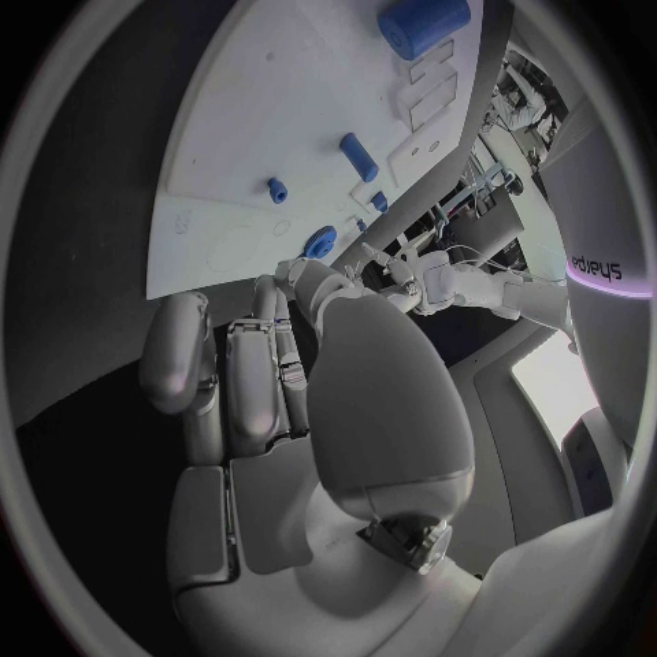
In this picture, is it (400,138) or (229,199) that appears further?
(400,138)

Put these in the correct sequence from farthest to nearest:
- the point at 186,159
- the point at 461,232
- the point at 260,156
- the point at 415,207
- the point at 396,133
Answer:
1. the point at 461,232
2. the point at 415,207
3. the point at 396,133
4. the point at 260,156
5. the point at 186,159

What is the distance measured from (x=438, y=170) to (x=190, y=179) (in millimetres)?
473

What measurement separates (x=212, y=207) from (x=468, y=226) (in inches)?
66.84

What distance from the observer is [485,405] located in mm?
1763

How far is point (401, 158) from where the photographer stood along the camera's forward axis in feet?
0.653

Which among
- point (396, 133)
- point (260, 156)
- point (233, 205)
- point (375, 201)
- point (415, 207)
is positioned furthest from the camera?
point (415, 207)

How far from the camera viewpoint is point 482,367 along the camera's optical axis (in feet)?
6.757

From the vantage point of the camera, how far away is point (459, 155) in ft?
0.966

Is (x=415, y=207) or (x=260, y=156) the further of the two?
(x=415, y=207)

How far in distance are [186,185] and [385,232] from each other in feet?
1.677

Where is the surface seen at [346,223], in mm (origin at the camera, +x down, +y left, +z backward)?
(-149, -41, -307)

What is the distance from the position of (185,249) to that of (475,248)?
1.693 m

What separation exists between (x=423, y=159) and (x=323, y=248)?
21.3 centimetres

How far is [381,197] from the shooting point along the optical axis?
253 mm

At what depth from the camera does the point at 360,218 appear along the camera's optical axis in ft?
1.041

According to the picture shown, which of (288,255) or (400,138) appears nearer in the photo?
(400,138)

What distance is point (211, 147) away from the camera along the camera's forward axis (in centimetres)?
7.2

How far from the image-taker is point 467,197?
41.94 inches

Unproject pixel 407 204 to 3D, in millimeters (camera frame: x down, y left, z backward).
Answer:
(-252, -213, -402)

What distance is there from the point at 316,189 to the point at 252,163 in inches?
3.51

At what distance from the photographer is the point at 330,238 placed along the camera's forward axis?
0.289m

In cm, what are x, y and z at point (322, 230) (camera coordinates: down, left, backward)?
(-11.9, 0.2, -26.7)
